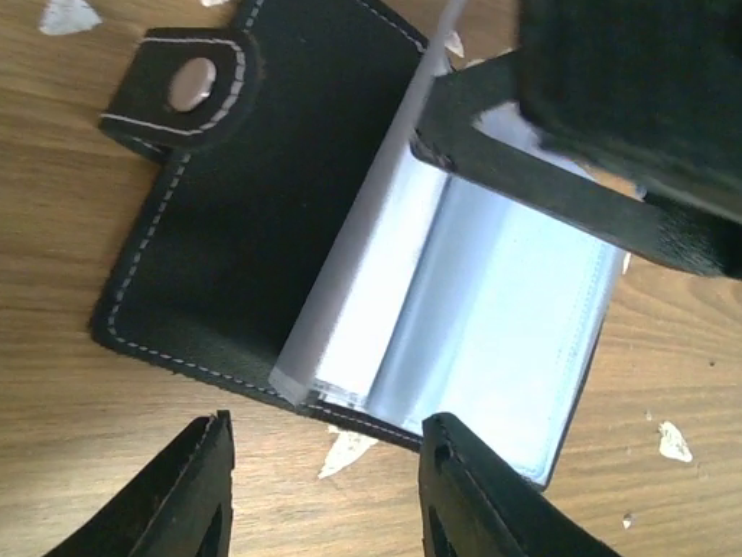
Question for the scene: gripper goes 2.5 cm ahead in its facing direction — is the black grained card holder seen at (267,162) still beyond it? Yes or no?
Yes
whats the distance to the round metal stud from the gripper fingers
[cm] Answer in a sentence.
The round metal stud is located 6.5 cm from the end effector's fingertips.
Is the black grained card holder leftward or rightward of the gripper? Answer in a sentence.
To line up with the black grained card holder, the gripper must shift left.
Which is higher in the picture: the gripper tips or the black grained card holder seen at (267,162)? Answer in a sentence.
The black grained card holder seen at (267,162) is higher in the picture.
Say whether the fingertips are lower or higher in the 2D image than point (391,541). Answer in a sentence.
In the 2D image, the fingertips appear higher than point (391,541).
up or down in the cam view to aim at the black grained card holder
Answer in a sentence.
In the gripper's camera frame, the direction toward the black grained card holder is up.
